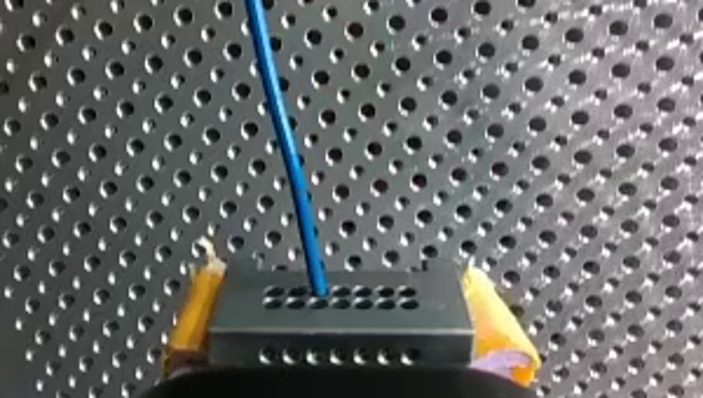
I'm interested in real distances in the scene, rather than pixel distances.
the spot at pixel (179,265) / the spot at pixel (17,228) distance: 9cm.
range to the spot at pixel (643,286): 37cm.
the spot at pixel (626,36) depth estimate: 33cm.
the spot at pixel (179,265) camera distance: 38cm.
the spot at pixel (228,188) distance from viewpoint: 36cm.
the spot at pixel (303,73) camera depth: 34cm.
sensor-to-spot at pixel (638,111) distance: 34cm.
